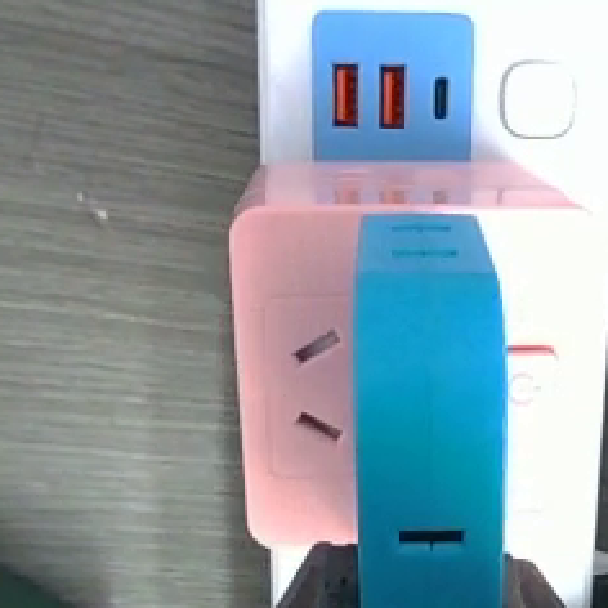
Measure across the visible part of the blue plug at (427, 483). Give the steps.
Actual size ≈ 1.7 cm
Opposite edges: (356, 483), (503, 483)
Size in the image = 503 − 356 = 147 px
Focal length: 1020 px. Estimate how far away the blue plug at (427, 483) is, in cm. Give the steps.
Depth = focal length × actual size / size in the image = 1020 × 1.7 / 147 = 11.8 cm
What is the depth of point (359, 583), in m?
0.123
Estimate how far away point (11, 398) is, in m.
0.262
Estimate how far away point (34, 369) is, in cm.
26.2
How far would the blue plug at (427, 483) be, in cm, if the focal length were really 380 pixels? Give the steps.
Depth = focal length × actual size / size in the image = 380 × 1.7 / 147 = 4.4 cm
